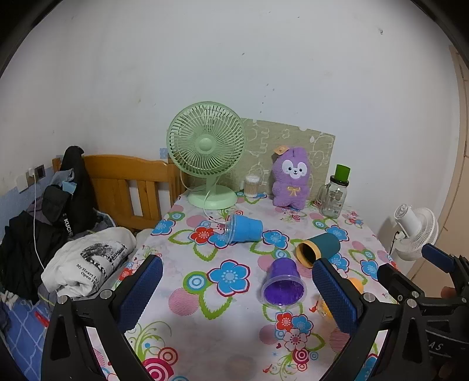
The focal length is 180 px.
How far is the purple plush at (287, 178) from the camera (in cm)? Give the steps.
True size: about 12.8 cm
Edge pixels: (273, 178), (309, 178)
Apparent size = 309 - 273 = 36 px
Depth = focal length * true size / apparent size = 180 * 12.8 / 36 = 64.0 cm
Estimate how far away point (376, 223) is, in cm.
74.8
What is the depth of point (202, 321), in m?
0.244
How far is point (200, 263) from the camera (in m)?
0.366
